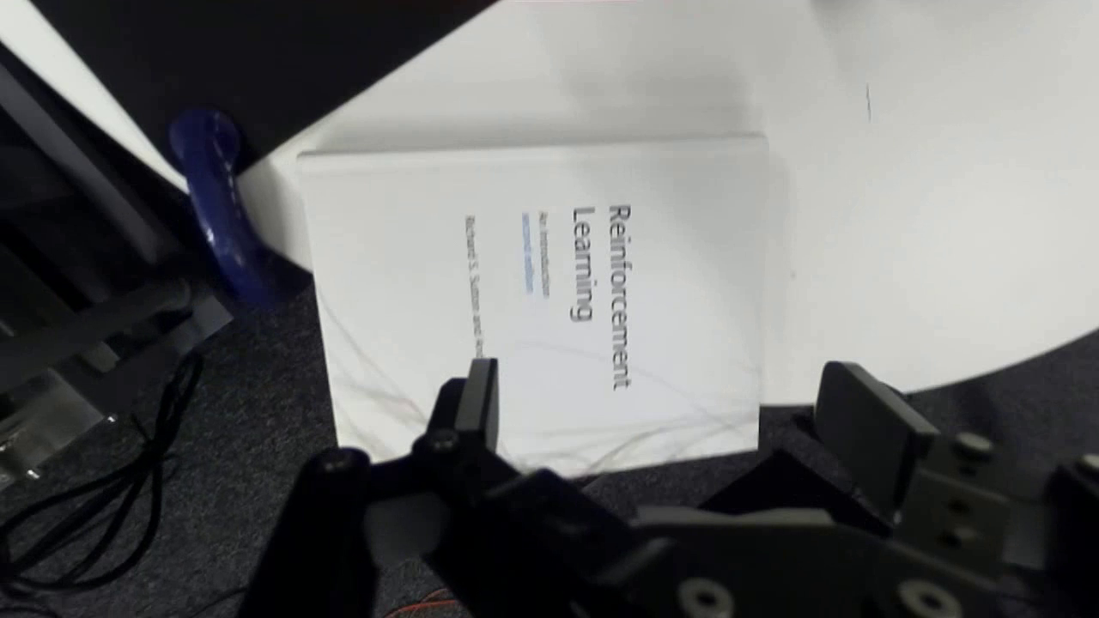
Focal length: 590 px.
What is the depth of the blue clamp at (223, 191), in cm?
27.8
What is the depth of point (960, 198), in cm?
39.6
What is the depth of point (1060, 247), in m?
0.426
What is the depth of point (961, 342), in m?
0.426
